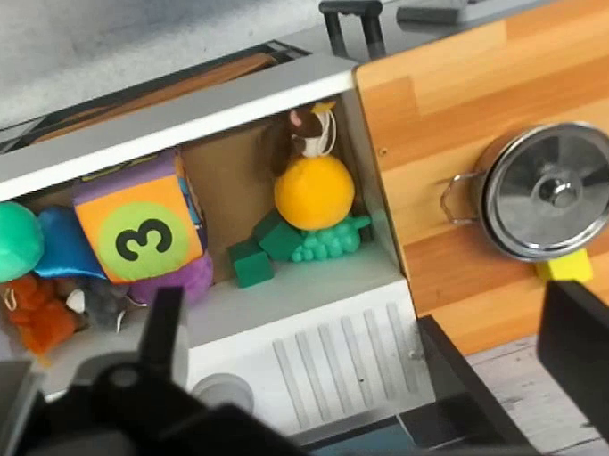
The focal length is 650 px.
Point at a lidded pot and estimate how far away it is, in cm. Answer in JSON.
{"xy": [555, 191], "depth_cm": 42.9}
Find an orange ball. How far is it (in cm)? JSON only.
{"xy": [314, 194], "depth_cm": 48.7}
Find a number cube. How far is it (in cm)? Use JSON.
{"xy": [140, 229], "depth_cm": 46.3}
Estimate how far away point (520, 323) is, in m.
0.499
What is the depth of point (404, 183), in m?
0.448
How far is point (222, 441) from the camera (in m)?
0.096
